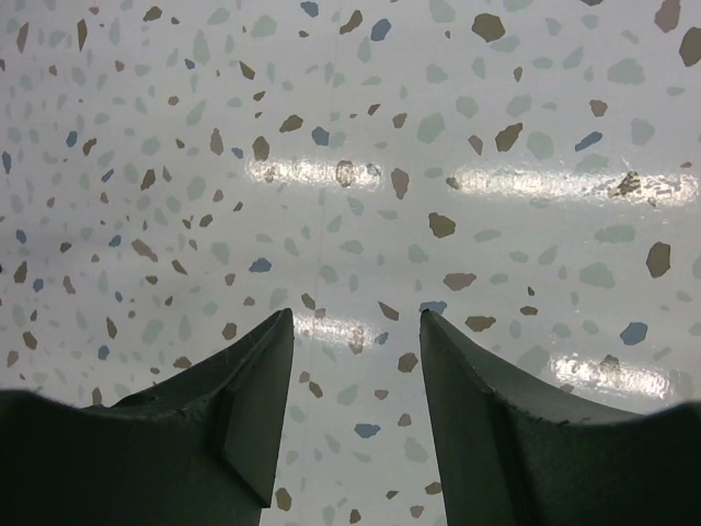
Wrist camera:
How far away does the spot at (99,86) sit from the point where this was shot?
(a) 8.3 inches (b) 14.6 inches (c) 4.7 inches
b
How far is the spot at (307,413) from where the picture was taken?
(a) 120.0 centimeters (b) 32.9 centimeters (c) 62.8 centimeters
b
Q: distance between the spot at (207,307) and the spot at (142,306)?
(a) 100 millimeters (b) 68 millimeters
b
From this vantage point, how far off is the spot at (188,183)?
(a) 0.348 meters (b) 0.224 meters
a
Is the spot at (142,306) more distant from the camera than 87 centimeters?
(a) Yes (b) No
b
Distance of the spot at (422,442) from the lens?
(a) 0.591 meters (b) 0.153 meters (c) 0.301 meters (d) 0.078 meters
c
